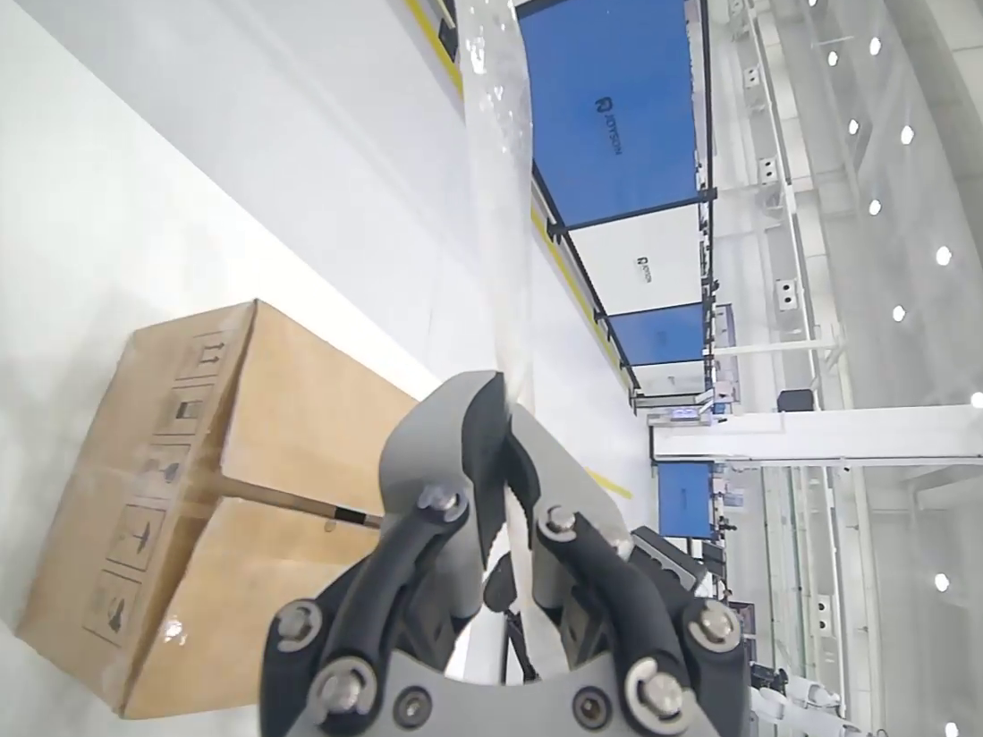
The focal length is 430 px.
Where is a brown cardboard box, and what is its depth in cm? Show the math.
Pixel: (221, 494)
Edges: (128, 717), (302, 328)
Size in the image = sqrt((302 - 128)^2 + (717 - 328)^2) = 426 px
Physical size: about 23.6 cm
Distance from the camera = focal length * physical size / size in the image = 430 * 23.6 / 426 = 23.8 cm
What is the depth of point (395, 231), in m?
1.592
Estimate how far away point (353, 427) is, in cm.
32.9
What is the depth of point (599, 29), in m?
1.874
